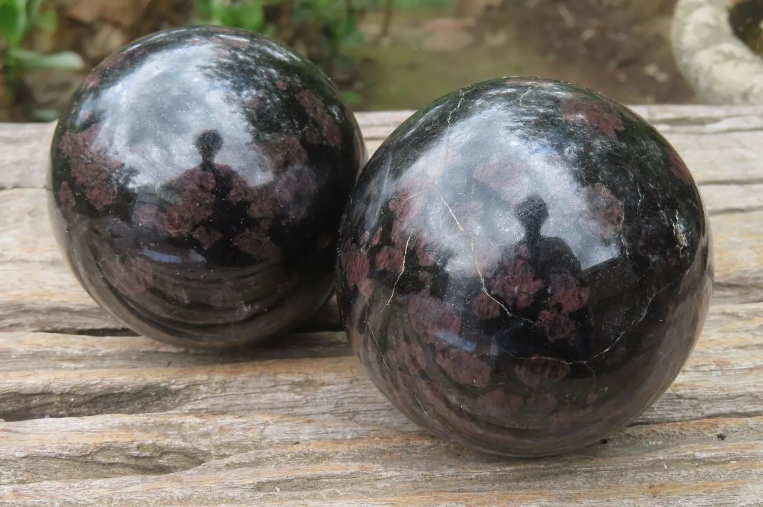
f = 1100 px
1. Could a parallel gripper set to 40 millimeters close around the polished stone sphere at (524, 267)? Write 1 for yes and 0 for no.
0
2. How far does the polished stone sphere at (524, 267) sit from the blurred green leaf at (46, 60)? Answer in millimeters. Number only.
264
